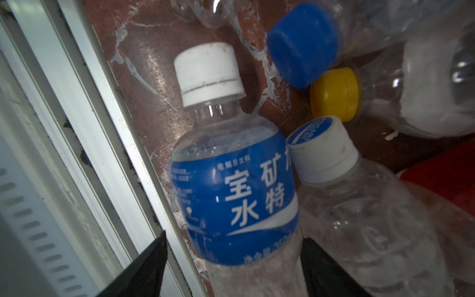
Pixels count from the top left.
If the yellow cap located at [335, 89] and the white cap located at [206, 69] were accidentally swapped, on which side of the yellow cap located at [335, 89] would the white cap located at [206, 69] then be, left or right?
Right

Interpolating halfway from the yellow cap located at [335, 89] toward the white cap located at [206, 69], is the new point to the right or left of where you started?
Left

